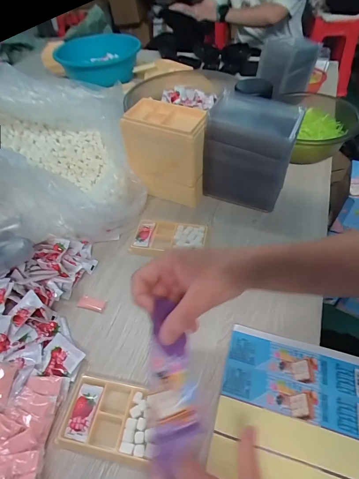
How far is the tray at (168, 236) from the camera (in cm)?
50.7
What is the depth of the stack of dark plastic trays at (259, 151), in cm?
53.0
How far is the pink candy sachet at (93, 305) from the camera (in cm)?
44.2
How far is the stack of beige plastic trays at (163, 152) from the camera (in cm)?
54.2
